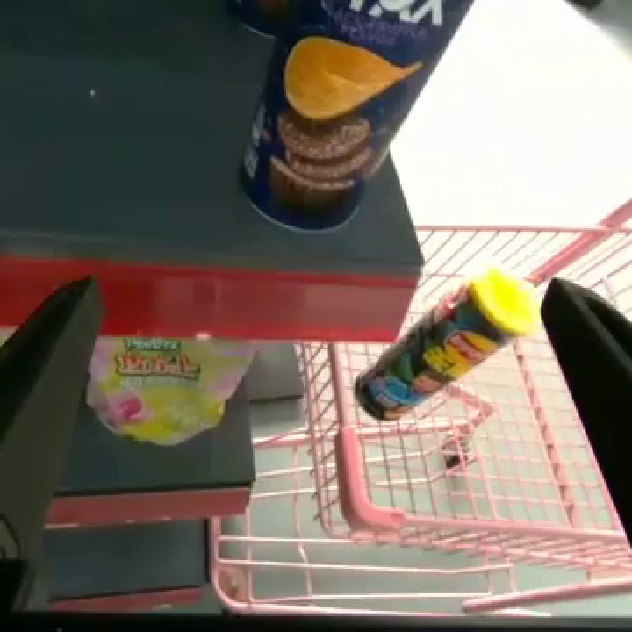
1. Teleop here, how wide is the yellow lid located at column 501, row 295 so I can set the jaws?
The yellow lid located at column 501, row 295: about 5.9 centimetres.
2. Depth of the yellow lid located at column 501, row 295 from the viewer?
Approximately 47.2 centimetres.
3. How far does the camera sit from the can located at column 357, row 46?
Roughly 20.8 centimetres from the viewpoint.
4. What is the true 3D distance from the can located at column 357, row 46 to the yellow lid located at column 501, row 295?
31.6 centimetres or so.
